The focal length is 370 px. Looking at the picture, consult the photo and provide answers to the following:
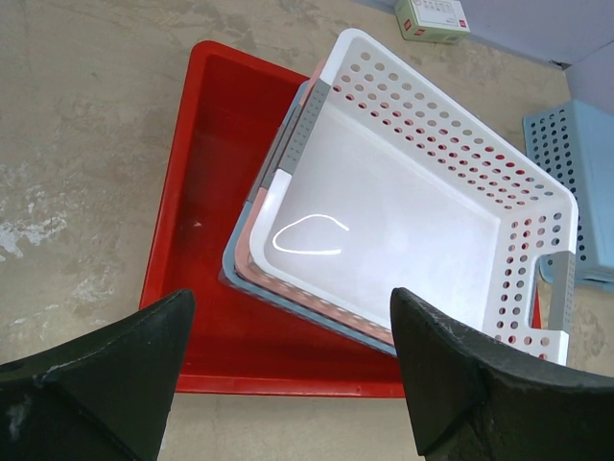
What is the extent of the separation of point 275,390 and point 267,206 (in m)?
0.152

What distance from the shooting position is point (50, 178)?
0.321m

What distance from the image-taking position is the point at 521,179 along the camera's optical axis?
1.231 feet

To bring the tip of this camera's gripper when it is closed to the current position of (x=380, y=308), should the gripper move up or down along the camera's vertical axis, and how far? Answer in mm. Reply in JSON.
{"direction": "down", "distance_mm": 45}

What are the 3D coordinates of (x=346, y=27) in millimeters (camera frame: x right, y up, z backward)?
(48, 285, -513)

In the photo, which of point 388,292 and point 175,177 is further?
point 388,292

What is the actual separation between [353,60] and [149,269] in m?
0.231

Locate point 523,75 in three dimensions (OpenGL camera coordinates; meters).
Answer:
(0.391, 0.293, -0.682)

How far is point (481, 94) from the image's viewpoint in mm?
613

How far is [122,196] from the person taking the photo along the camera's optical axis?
13.53 inches

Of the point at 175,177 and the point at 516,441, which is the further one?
the point at 175,177

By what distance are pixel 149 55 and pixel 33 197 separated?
0.182 metres

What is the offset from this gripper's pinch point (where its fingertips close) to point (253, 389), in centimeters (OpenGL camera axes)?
(-3.6, -9.4, -13.5)

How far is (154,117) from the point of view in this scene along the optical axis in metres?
0.372

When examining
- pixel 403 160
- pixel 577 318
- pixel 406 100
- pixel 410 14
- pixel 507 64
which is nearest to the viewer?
pixel 406 100

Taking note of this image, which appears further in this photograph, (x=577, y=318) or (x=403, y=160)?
(x=577, y=318)

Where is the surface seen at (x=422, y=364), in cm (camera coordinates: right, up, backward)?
(3.2, -3.8, -10.7)

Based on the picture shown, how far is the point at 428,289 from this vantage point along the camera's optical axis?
0.376 metres

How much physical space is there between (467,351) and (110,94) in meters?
0.393

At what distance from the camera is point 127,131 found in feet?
1.173

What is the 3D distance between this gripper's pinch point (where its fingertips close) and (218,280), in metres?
0.232

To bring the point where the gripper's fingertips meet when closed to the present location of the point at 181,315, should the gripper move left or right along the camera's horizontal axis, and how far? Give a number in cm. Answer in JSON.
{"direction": "left", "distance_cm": 3.8}

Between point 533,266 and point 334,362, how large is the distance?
9.12 inches

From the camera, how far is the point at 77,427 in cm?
7.2

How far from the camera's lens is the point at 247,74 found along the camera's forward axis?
354 mm

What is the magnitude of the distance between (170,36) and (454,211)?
1.185ft

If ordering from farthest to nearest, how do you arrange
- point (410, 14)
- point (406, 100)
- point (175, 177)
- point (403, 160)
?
point (410, 14)
point (403, 160)
point (406, 100)
point (175, 177)
